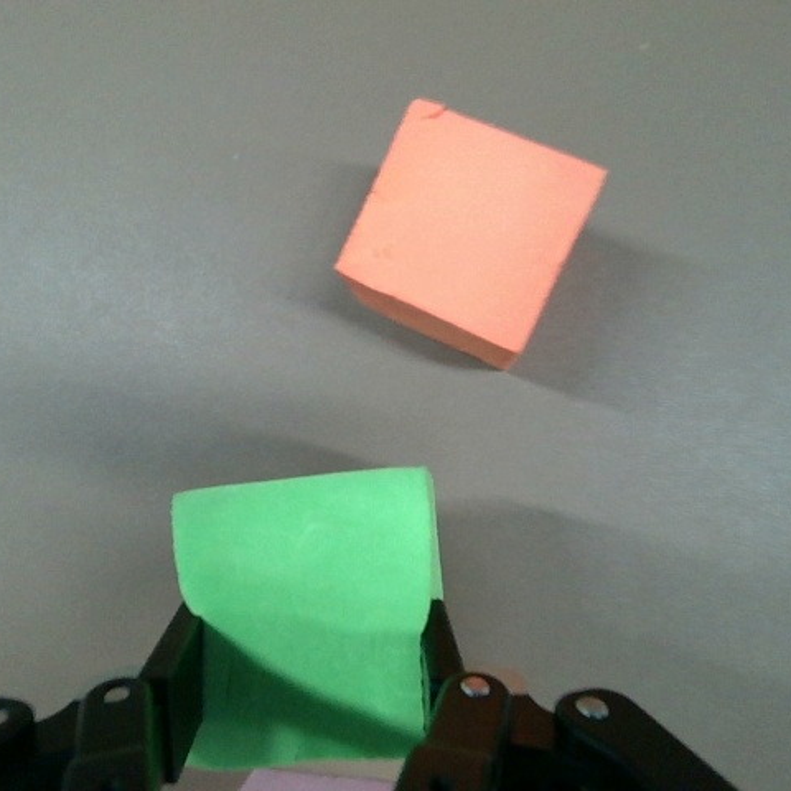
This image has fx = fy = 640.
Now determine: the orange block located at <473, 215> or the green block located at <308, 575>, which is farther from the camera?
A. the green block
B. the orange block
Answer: B.
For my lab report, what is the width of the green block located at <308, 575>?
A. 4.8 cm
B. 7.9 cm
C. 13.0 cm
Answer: A.
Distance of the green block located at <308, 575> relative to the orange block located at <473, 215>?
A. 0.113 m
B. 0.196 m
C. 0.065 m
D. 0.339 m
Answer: A.
